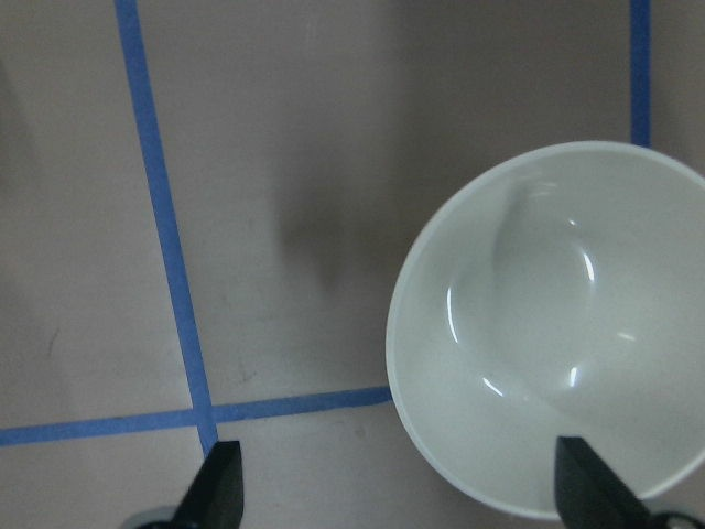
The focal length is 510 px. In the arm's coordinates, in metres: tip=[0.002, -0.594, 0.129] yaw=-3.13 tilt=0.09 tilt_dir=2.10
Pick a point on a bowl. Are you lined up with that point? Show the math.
Bowl: at (546, 311)
Spot straight below the gripper: (371, 338)
Offset right in the image: about 0.091 m
Offset up in the image: about 0.013 m
Image right, in the arm's axes = (cos(yaw), sin(yaw)) = (cos(-3.13), sin(-3.13)) = (-1.000, -0.012)
Image up, in the arm's axes = (-sin(yaw), cos(yaw)) = (0.012, -1.000)
Move = offset right * image right + offset up * image up = 0.091 * (-1.000, -0.012) + 0.013 * (0.012, -1.000) = (-0.091, -0.014) m
Goal = tip + move = (0.002, -0.594) + (-0.091, -0.014) = (-0.089, -0.608) m
Distance to move = sqrt((-0.091)^2 + (-0.014)^2) = 0.092 m
Lined up (within 0.02 m)? 0.092 >= 0.02, so no
